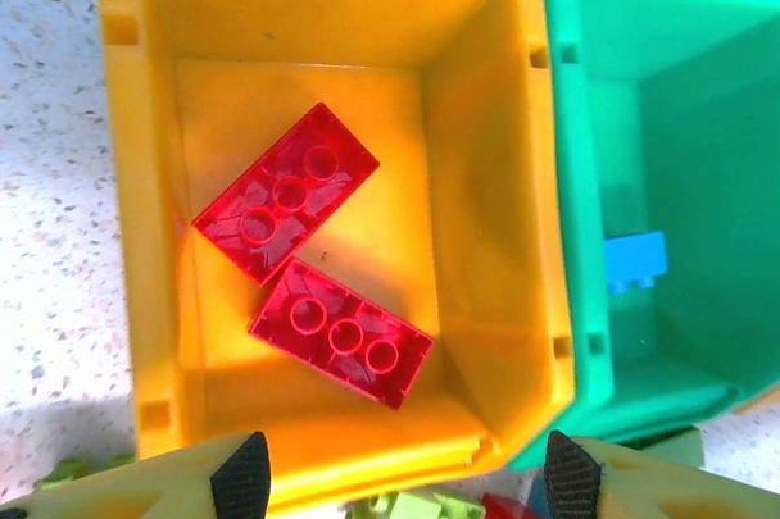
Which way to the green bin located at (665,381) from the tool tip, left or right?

right

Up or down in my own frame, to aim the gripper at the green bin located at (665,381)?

down

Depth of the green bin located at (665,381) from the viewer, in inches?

8.8 in

